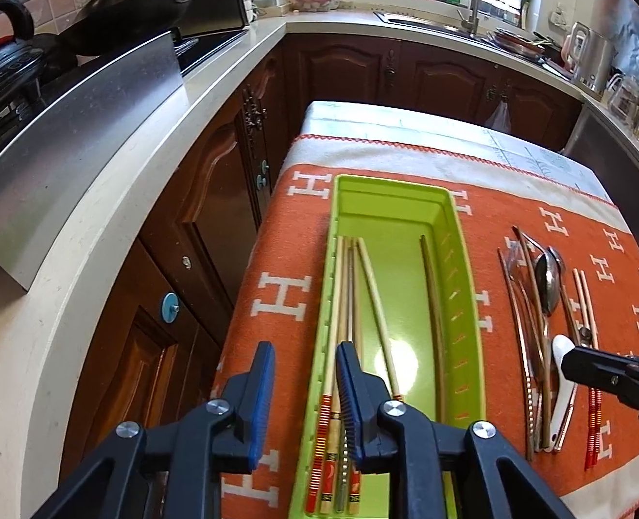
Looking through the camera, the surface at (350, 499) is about 15.4cm away.
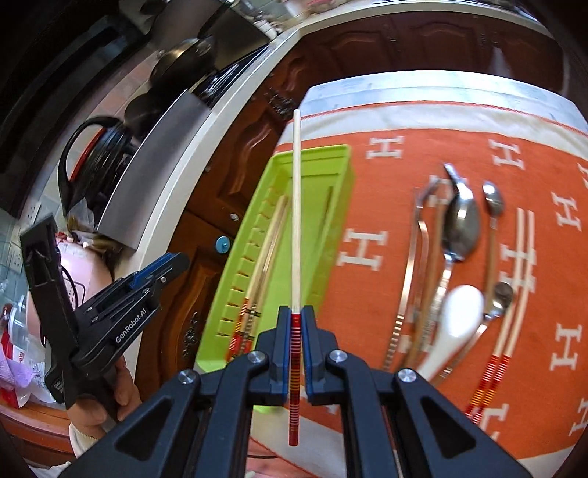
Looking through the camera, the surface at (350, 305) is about 21.7cm away.
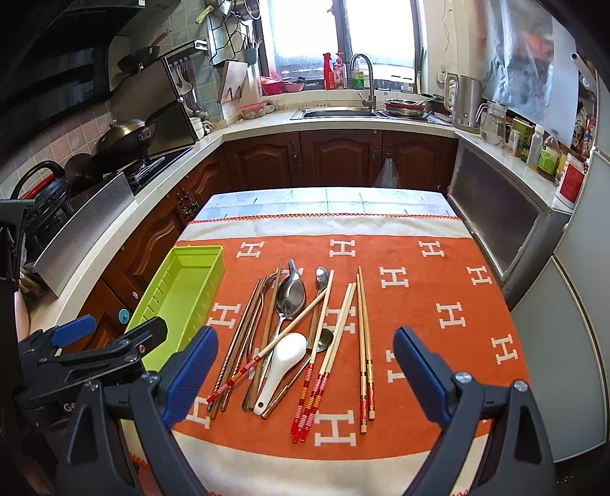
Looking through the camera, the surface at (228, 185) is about 104.1cm away.
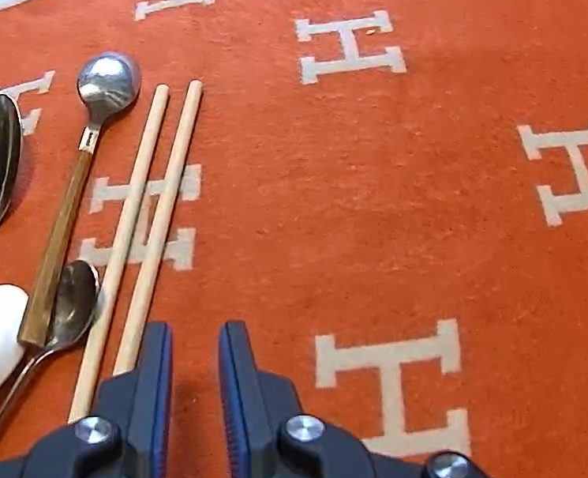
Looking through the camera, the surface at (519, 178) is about 16.8cm away.
